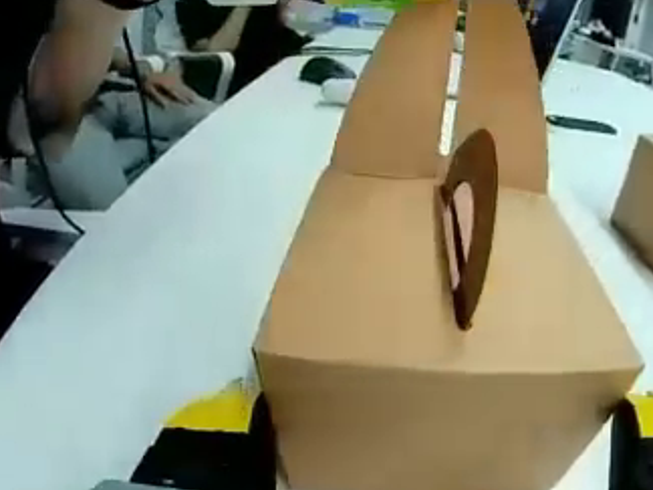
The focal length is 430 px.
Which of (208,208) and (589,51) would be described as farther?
(589,51)

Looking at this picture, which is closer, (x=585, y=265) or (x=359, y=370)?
(x=359, y=370)

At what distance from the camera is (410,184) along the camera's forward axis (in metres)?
0.16

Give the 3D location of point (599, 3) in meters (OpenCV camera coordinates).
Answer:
(3.619, -3.385, 4.298)

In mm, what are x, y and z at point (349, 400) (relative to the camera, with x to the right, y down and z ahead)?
(4, 36, 94)

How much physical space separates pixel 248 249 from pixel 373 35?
4.021 ft

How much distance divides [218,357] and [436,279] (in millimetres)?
125

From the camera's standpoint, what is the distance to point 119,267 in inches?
9.57

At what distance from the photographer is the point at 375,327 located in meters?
0.09

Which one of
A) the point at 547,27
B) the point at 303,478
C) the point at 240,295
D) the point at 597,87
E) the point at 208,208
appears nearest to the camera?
the point at 303,478

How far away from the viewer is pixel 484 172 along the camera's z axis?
111 mm

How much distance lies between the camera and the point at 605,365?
0.261 feet

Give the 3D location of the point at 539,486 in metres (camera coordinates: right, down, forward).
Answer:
(0.068, 0.089, 0.120)

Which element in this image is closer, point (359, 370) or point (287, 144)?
point (359, 370)

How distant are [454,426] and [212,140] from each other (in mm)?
377

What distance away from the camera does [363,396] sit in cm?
9.2

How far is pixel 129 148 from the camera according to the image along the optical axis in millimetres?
1011

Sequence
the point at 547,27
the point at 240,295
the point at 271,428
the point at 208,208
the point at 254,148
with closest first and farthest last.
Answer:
1. the point at 271,428
2. the point at 240,295
3. the point at 208,208
4. the point at 254,148
5. the point at 547,27

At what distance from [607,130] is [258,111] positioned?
0.49 m

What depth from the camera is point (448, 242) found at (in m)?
0.12

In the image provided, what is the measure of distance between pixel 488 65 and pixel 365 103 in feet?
0.17

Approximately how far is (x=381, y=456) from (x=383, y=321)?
44mm

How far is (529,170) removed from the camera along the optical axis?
0.16 m
